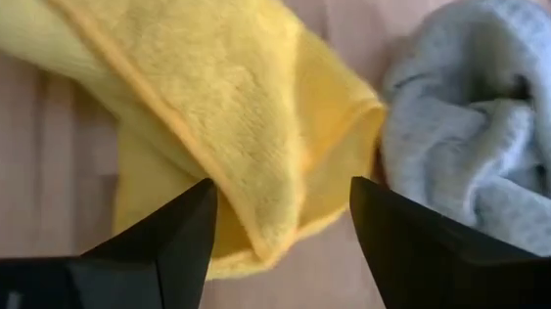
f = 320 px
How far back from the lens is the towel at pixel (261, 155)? 12.4 cm.
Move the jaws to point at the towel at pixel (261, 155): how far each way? Left by 0.8 cm / up by 0.5 cm.
